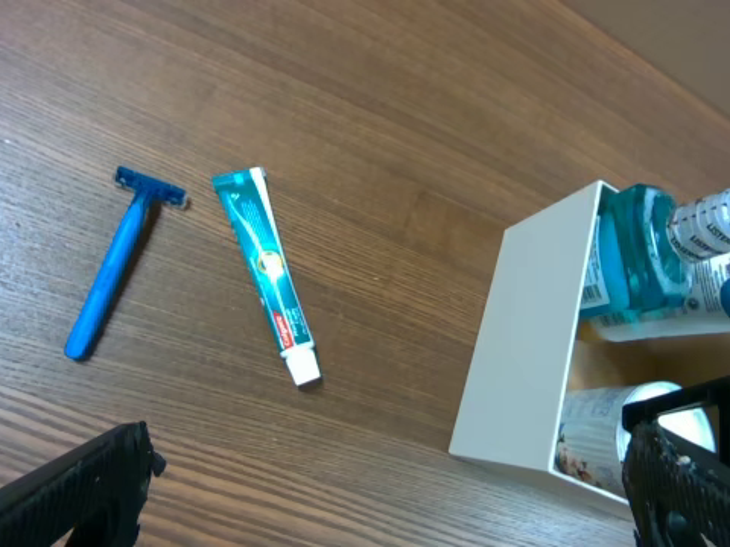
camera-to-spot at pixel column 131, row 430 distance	9 cm
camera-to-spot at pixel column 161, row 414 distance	28 cm
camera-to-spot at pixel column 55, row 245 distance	29 cm
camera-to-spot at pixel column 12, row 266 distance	28 cm
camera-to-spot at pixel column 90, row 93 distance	31 cm
